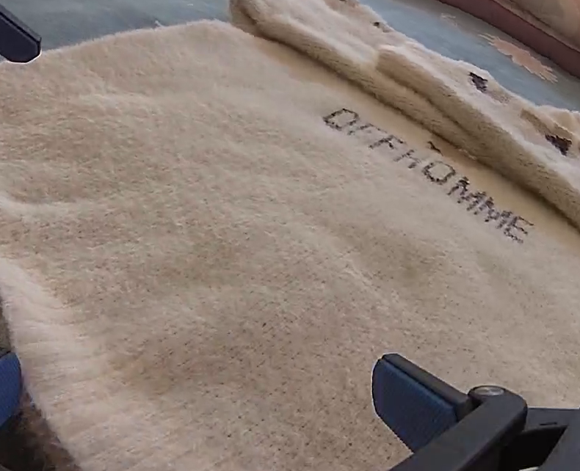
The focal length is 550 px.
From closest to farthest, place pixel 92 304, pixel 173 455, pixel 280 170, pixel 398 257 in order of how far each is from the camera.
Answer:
pixel 173 455, pixel 92 304, pixel 398 257, pixel 280 170

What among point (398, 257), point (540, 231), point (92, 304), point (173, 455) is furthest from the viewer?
point (540, 231)

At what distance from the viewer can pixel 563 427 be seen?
0.08m

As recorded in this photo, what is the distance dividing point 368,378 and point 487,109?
288 millimetres

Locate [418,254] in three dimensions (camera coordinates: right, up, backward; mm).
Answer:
(61, -9, -256)

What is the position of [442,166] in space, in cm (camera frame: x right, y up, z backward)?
(9.9, 4.4, -34.1)

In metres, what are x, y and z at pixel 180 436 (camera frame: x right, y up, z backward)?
(-0.032, -0.062, -0.157)

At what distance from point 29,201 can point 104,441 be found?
0.389 ft

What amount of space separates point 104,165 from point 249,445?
0.15 metres

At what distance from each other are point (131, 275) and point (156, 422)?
6.3 centimetres

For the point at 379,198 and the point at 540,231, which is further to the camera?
the point at 540,231

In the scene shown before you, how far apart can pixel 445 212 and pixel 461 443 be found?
23.2 centimetres

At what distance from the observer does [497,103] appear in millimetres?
434

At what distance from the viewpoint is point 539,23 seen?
0.90 meters

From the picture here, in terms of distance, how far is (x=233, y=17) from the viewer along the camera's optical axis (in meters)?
0.45

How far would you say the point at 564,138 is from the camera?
43.9cm

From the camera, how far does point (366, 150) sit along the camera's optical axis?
0.33 meters

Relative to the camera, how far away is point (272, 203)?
0.845 ft

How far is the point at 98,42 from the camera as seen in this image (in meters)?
0.33

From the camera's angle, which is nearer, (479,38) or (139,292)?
(139,292)

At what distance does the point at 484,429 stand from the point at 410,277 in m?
0.16

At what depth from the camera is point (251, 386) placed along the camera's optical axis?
17.9 centimetres
